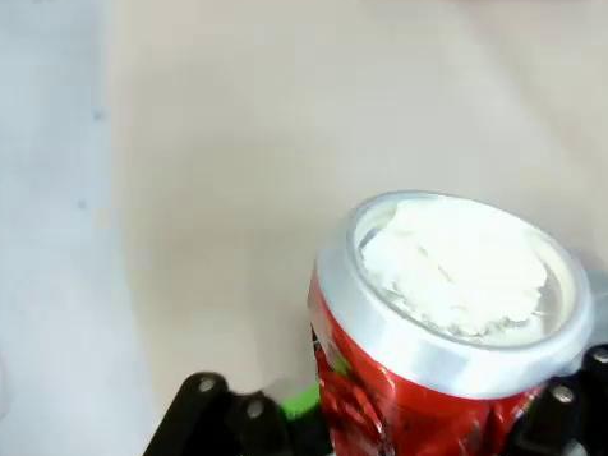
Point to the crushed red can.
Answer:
(456, 277)

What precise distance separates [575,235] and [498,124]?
0.13m

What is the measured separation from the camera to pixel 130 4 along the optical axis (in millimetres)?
298

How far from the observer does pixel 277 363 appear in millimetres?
365

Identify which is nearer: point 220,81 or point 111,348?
point 220,81

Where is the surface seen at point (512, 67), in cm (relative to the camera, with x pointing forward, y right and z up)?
(33.1, 16.8, 12.9)

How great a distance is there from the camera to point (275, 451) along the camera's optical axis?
0.293 ft

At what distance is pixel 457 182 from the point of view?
0.35m

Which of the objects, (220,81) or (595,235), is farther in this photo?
(595,235)

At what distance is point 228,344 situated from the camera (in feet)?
1.18

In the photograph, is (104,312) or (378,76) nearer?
(378,76)

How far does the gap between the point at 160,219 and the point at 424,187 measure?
0.20 m

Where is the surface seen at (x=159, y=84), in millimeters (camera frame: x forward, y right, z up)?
(312, -105, 102)

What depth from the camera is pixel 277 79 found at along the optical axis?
32.0cm

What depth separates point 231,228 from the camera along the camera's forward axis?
33.9 centimetres

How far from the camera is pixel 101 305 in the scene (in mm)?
372

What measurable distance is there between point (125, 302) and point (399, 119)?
268 mm

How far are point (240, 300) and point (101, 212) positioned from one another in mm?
135
